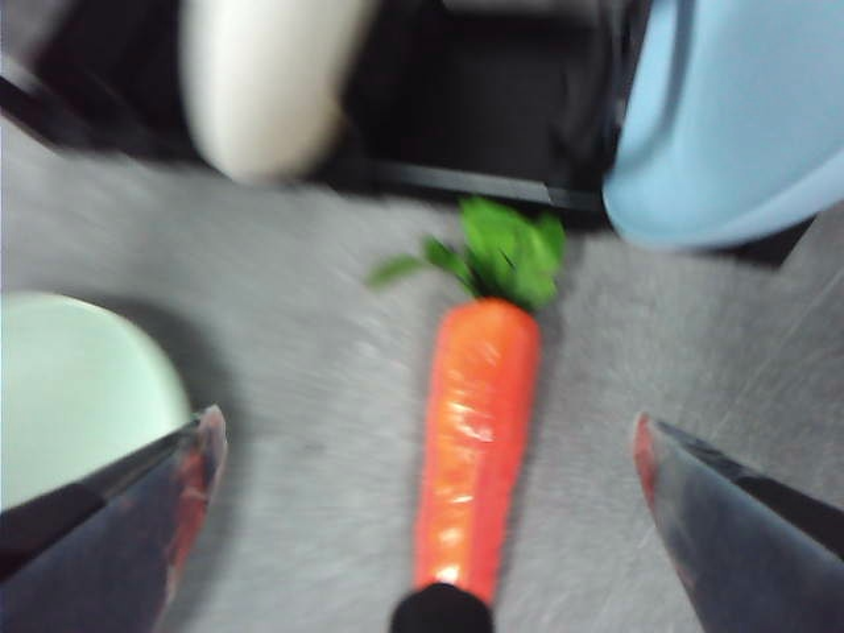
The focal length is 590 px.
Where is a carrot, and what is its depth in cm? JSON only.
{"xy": [488, 343], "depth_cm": 21.8}
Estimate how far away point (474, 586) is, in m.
0.205
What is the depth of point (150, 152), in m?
0.322
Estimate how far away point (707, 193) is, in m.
0.184
